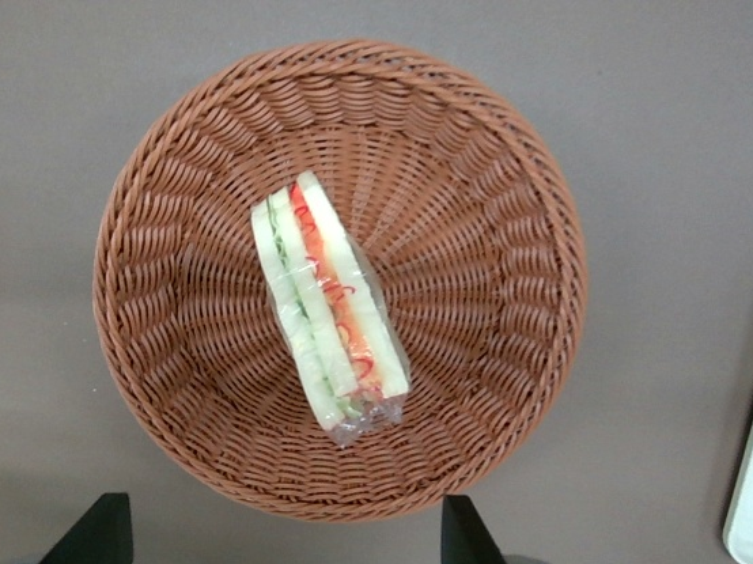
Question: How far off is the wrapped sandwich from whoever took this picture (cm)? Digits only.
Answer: 26.7

